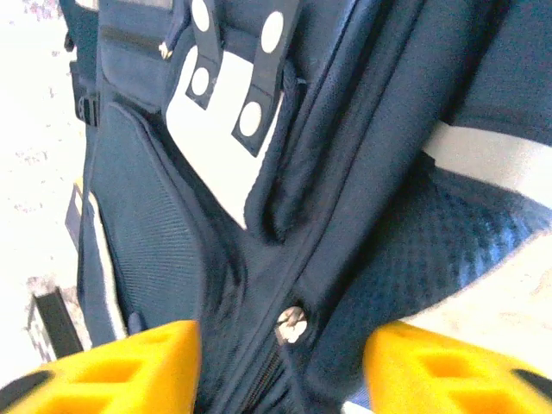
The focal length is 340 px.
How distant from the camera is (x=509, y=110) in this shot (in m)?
0.072

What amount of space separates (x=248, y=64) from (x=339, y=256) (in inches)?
2.63

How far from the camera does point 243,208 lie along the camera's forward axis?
114 mm

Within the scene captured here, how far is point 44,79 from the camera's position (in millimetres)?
431

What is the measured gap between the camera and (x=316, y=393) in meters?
0.100

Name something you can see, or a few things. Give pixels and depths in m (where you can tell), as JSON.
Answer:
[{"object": "backpack", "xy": [155, 224]}, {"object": "zipper slider", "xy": [291, 324], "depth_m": 0.106}]

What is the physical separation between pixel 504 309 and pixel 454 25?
0.491 ft

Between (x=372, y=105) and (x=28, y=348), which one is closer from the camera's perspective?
(x=372, y=105)

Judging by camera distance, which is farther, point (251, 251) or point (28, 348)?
point (28, 348)

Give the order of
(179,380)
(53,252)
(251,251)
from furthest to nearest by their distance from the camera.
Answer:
(53,252)
(251,251)
(179,380)

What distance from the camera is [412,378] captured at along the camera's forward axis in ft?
0.201

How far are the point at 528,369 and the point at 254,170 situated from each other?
8.3cm

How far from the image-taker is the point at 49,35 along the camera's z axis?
1.297 ft

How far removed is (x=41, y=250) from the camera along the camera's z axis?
66.9 cm

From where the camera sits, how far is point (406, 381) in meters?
0.063

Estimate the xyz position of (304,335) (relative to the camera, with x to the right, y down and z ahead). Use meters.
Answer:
(0.008, 0.040, 0.103)

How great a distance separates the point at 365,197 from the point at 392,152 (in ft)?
0.044

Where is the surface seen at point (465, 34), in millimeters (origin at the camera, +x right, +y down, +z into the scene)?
(41, -37, 73)
